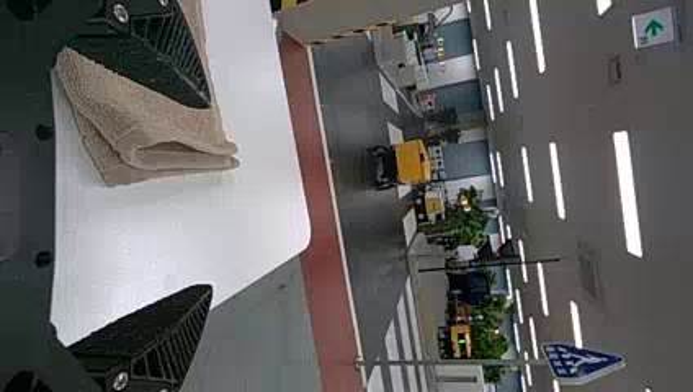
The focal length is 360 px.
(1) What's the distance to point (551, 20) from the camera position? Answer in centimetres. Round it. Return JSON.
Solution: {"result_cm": 514}
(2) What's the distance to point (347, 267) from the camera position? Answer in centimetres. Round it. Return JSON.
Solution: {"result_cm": 340}
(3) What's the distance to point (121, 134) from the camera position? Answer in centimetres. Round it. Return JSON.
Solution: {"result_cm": 25}
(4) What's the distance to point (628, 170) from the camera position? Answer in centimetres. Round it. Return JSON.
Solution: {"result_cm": 344}
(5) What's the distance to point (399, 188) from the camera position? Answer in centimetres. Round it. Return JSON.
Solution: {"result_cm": 718}
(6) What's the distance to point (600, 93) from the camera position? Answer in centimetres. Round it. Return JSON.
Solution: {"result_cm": 384}
